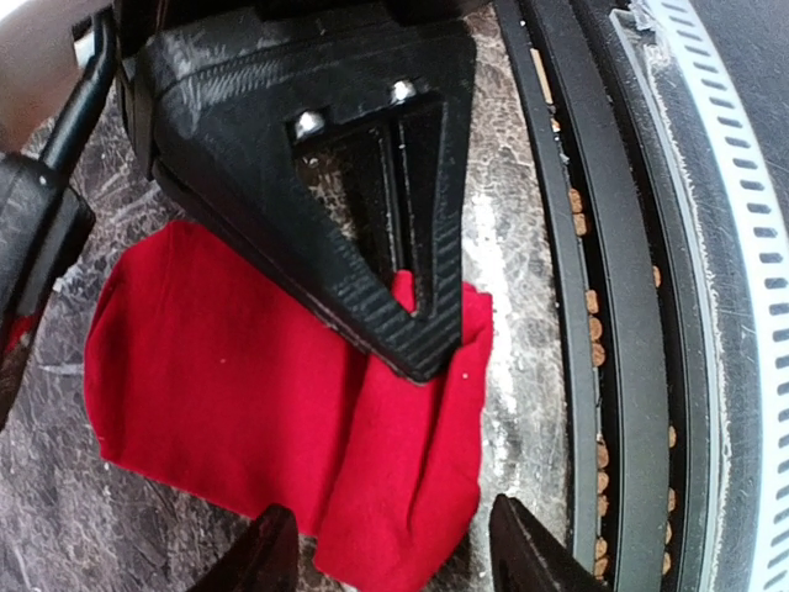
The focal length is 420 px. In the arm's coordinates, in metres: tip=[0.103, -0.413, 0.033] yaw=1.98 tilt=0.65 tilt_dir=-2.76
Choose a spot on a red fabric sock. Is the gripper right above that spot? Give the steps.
Red fabric sock: pixel (223, 395)
Spot straight below the gripper: (393, 518)
Error right in the picture ≈ -0.048 m
Error up in the picture ≈ 0.030 m
Picture right, in the arm's axes = (cos(yaw), sin(yaw)) = (cos(1.98), sin(1.98)) = (-0.398, 0.917)
Picture up, in the arm's axes = (-sin(yaw), cos(yaw)) = (-0.917, -0.398)
Move = error right × picture right + error up × picture up = -0.048 × (-0.398, 0.917) + 0.030 × (-0.917, -0.398) = (-0.008, -0.056) m
Target = tip + move = (0.103, -0.413) + (-0.008, -0.056) = (0.095, -0.469) m
Distance to move = √((-0.008)² + (-0.056)²) = 0.057 m
Lined up (within 0.02 m)? 0.057 ≥ 0.02, so no
